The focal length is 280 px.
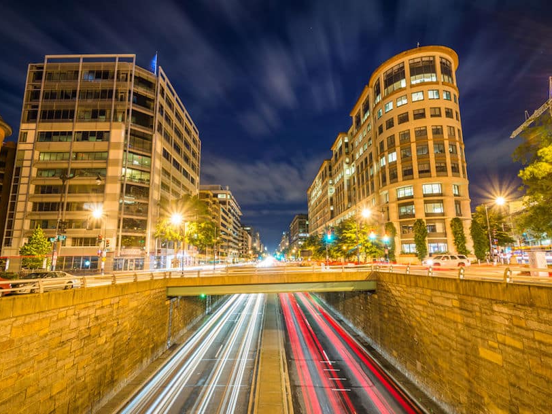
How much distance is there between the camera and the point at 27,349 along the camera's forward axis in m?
9.40

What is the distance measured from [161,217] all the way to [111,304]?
44.8 metres

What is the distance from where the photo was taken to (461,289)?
1309cm

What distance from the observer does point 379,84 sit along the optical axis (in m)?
67.0

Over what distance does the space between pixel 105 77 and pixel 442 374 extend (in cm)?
6639

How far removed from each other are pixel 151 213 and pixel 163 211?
4179 mm

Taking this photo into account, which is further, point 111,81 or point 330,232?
point 111,81

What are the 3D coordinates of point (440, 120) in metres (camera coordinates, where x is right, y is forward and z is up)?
(32.94, 57.22, 17.30)

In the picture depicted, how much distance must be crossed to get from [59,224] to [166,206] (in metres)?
36.7

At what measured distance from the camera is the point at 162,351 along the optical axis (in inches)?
873

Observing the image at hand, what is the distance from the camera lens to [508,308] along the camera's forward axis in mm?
10673

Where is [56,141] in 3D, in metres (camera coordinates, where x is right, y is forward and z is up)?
(-40.66, 49.64, 12.19)

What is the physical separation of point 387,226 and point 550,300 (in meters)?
51.3

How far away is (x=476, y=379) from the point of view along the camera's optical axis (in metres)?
12.0

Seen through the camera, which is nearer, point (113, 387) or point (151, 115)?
point (113, 387)

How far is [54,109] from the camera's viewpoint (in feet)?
167

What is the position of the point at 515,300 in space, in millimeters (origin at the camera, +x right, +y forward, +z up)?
(8512, 10280, -3347)

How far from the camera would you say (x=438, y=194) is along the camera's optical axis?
5565cm

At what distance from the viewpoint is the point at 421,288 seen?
16.5 meters

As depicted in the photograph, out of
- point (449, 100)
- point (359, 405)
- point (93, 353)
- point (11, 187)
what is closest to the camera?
point (93, 353)

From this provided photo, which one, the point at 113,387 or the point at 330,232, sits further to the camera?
the point at 330,232

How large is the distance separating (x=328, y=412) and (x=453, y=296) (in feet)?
28.6

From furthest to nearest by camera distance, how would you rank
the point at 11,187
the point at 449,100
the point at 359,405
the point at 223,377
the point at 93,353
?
the point at 449,100 → the point at 11,187 → the point at 223,377 → the point at 359,405 → the point at 93,353
